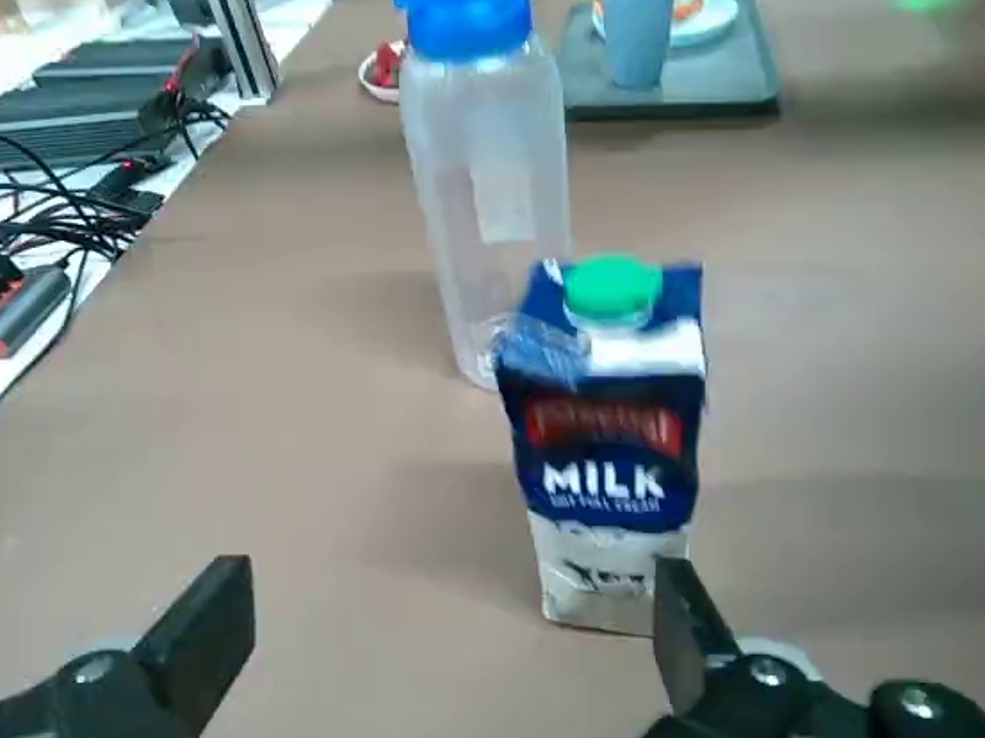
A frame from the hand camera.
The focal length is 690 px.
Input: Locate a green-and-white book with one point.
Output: Green-and-white book not found
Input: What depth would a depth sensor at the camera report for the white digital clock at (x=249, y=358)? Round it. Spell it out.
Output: Not in view
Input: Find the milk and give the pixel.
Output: (x=608, y=457)
